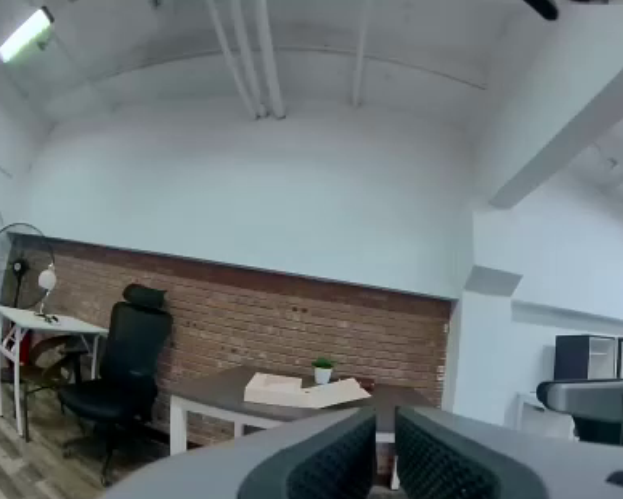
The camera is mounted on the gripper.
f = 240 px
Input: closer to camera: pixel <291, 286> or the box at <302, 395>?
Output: box at <302, 395>
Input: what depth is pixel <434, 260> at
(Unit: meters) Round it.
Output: 1.59
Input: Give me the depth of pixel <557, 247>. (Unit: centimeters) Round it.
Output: 146
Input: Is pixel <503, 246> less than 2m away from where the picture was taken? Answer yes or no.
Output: Yes.
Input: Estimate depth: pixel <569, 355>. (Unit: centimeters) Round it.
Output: 106
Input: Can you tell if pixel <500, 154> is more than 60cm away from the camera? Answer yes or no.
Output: Yes.
